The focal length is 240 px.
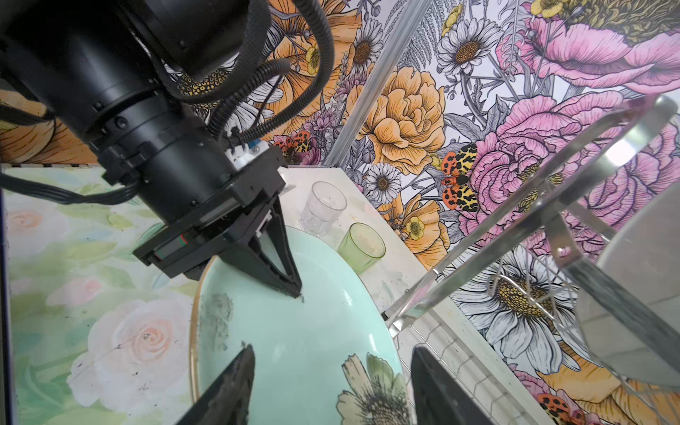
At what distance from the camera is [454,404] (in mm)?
63

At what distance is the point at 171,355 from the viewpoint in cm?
28.2

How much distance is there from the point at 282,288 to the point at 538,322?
637mm

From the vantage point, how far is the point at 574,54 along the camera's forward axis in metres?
0.450

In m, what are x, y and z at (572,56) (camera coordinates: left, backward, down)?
(-0.453, -0.453, -0.301)

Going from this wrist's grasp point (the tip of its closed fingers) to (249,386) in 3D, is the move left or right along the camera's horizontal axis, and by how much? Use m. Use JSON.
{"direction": "left", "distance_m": 0.029}

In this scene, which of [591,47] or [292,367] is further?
[591,47]

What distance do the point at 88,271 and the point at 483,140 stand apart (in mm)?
755

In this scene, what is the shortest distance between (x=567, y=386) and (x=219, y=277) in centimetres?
75.5

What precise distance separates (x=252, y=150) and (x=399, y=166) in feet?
1.909

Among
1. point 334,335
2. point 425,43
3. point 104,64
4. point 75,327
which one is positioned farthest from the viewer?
point 425,43

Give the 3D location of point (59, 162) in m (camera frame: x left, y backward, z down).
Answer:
(0.470, -0.410, -0.103)

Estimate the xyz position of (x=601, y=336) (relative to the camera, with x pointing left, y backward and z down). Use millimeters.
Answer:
(-187, -166, 72)

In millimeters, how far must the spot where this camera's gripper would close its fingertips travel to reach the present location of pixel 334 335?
122

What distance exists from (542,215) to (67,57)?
0.282 meters

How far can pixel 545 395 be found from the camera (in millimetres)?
548

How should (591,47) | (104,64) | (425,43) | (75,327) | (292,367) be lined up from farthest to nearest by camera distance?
(425,43) → (591,47) → (75,327) → (292,367) → (104,64)

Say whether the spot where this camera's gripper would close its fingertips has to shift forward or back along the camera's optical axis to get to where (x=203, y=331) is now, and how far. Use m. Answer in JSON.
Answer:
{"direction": "forward", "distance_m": 0.027}

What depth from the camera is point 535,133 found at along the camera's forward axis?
502mm

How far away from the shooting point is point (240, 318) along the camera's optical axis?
15.1 centimetres

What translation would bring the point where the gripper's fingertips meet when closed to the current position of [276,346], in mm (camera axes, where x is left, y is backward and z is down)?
(39, -72, 28)

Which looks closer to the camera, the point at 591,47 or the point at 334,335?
the point at 334,335

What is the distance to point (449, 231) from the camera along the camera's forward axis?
25.41 inches

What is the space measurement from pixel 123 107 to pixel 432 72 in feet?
2.276

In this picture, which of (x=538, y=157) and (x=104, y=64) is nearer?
(x=104, y=64)

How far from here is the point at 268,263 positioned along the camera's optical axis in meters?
0.165

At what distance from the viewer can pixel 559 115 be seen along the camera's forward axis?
475mm
